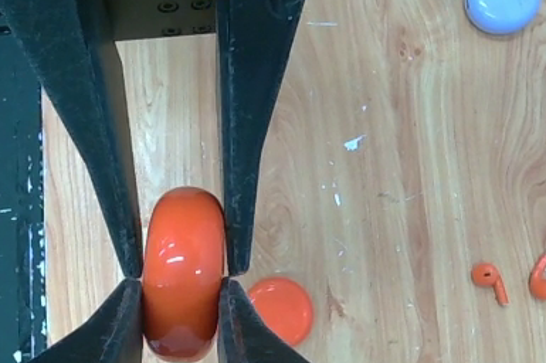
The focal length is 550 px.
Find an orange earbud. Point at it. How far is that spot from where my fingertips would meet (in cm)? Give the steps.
Where the fingertips would meet: pixel (181, 294), depth ≈ 14.9 cm
Orange earbud: pixel (542, 285), depth ≈ 36.9 cm
Ahead = object depth − fingertip depth = 36.9 − 14.9 = 22.0 cm
Right of the fingertips ≈ 23.3 cm
Down from the fingertips ≈ 2.3 cm
Distance = √(ahead² + right² + down²) = √(22.0² + 23.3² + 2.3²) = 32.1 cm
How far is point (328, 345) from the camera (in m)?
0.380
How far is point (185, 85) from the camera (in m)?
0.408
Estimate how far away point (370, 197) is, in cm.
39.2
